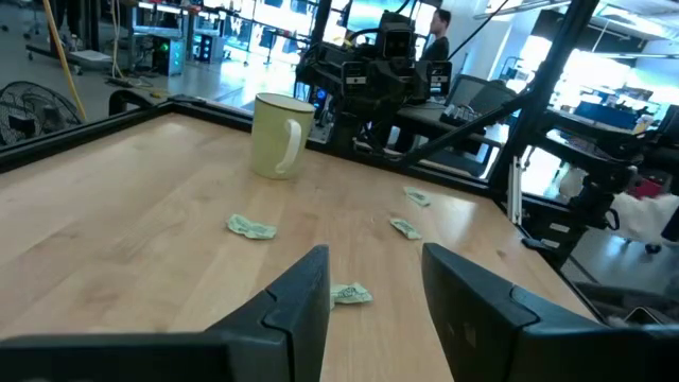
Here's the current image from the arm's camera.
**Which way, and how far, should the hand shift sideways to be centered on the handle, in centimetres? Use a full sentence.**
The side offset from the fingertips to the handle works out to 8.1 centimetres to the left.

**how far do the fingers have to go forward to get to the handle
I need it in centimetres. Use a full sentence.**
The forward distance from the fingertips along the approach axis to the handle is 39.3 centimetres.

